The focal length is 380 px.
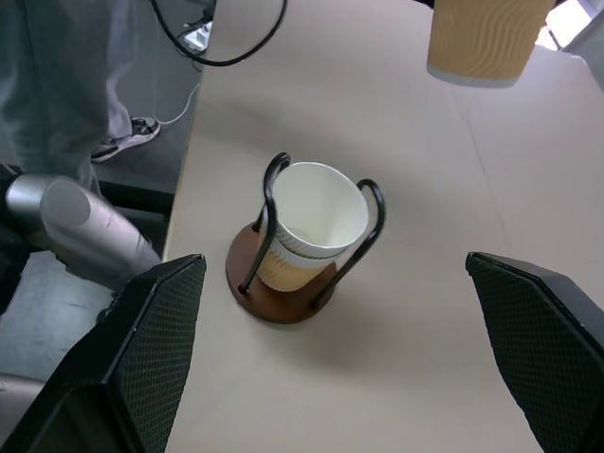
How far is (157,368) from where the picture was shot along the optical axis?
0.07m

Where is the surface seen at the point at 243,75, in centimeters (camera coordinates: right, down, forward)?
(-7.0, -17.9, 44.1)

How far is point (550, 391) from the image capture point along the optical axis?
0.07m

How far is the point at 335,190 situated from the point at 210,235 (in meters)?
0.13

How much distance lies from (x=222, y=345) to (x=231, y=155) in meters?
0.19

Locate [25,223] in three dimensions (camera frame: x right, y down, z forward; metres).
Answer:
(-0.305, -0.004, 0.404)

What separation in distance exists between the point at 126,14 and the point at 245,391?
0.82m

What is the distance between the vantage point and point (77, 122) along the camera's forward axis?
831mm

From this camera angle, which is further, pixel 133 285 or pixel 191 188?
pixel 191 188

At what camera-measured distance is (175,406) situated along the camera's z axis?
7.8cm

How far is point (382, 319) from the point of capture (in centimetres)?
34.5

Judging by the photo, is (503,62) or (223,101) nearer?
(503,62)

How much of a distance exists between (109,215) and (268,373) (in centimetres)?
33.5

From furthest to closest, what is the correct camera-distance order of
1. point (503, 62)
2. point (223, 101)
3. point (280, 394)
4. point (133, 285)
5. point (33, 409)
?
point (223, 101) → point (280, 394) → point (503, 62) → point (133, 285) → point (33, 409)

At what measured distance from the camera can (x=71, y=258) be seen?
18.25 inches

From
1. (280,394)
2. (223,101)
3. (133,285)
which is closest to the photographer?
(133,285)

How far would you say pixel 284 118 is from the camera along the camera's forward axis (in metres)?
0.42

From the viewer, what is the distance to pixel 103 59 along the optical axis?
0.78 meters

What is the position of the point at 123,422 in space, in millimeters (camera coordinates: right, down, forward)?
(-29, 32, 60)

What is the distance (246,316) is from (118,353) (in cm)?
25.6

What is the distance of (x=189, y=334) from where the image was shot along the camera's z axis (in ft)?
0.29

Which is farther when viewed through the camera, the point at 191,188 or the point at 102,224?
the point at 102,224

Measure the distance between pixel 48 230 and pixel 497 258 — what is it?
46.5 centimetres
